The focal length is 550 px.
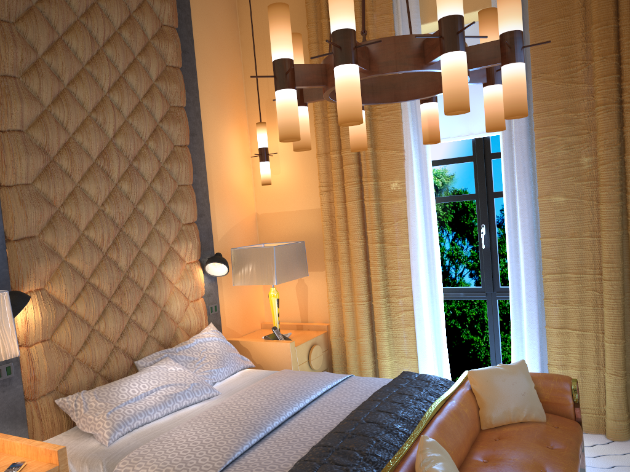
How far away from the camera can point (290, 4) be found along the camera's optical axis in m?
4.65

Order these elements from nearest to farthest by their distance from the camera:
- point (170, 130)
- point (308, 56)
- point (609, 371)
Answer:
point (609, 371)
point (170, 130)
point (308, 56)

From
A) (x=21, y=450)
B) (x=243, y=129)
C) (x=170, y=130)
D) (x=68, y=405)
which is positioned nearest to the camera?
(x=21, y=450)

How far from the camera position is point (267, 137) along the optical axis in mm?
4888

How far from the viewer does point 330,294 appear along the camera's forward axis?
177 inches

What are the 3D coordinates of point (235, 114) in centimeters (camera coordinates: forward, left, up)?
(482, 70, 118)

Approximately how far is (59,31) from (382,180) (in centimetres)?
239

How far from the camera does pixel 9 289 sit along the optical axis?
292 centimetres

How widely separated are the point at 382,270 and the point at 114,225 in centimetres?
202

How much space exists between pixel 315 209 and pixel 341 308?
882 mm

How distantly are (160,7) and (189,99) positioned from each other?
0.67 meters

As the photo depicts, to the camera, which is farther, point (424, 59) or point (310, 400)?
point (310, 400)

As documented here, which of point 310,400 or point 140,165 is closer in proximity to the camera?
point 310,400

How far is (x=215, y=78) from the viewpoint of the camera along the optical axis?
4595mm

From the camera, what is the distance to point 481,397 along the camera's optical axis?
304 cm

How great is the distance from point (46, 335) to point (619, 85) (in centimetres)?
375

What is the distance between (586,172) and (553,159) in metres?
0.22

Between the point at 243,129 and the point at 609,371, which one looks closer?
the point at 609,371

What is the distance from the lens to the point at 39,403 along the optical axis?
9.88 ft

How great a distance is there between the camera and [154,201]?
12.5 feet

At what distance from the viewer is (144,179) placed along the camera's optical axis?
3.77m

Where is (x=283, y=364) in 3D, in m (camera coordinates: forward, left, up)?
(4.19, 0.24, -0.90)

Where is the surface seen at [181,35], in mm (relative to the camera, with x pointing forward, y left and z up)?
(4184, 1022, 1629)
